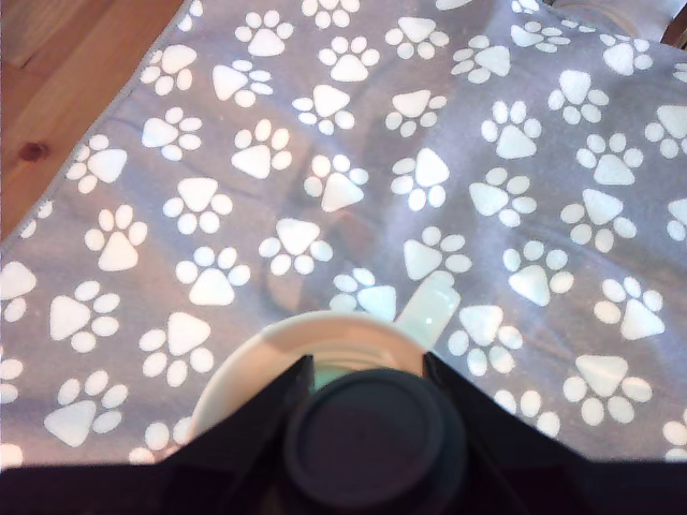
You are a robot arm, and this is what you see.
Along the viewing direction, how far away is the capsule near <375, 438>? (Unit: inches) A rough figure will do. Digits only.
3
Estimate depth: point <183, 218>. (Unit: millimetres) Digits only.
243
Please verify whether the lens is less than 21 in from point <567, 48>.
yes
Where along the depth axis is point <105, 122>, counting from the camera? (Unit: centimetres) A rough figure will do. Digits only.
26
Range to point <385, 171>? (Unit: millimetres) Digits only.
249
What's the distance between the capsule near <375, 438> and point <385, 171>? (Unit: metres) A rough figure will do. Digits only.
0.18
